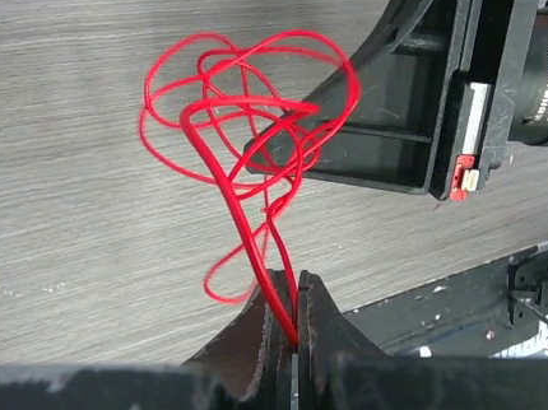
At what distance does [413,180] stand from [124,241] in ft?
0.626

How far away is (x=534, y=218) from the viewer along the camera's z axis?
1.586 feet

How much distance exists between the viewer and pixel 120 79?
0.301 meters

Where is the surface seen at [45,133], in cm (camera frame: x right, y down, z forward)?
(-12.9, -4.0, 29.1)

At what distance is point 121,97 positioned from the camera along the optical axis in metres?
0.303

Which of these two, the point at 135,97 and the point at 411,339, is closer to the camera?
the point at 135,97

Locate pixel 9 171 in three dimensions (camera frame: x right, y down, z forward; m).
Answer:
(-0.147, -0.019, 0.287)

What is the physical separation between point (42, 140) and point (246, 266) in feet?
0.507

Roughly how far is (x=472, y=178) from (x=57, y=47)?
0.230 m

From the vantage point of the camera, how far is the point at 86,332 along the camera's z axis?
0.323 metres

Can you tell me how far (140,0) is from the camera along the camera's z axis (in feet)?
0.974

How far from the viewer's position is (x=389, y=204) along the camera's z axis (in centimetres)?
40.4

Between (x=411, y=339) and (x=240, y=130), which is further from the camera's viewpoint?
(x=411, y=339)

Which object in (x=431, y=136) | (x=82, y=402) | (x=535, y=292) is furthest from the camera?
(x=535, y=292)

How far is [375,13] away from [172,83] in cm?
15.7

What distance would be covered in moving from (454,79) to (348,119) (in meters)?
0.046

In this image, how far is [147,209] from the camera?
0.324 metres

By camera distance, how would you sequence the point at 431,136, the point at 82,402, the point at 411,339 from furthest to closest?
the point at 411,339 → the point at 431,136 → the point at 82,402

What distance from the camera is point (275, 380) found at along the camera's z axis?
7.6 centimetres

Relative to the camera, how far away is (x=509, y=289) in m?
0.487

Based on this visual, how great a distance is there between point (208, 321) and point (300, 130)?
192mm

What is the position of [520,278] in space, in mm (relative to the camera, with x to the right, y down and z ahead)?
(245, 73, 481)

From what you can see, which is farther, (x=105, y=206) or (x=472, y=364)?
(x=105, y=206)
